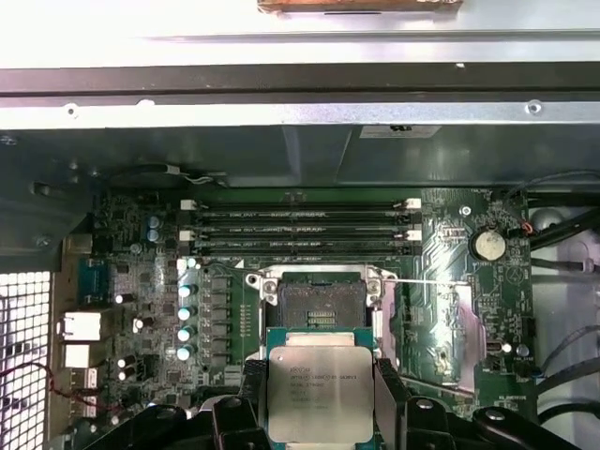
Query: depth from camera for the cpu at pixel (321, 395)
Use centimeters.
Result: Roughly 14.9 cm.
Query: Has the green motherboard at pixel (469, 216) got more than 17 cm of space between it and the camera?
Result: yes
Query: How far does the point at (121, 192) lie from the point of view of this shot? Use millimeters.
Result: I'd estimate 260 mm.
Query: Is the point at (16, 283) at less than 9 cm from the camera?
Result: no
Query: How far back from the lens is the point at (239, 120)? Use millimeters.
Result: I'd say 110 mm.
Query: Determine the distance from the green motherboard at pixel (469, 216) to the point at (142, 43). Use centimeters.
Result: Around 27.4 cm, point to point.
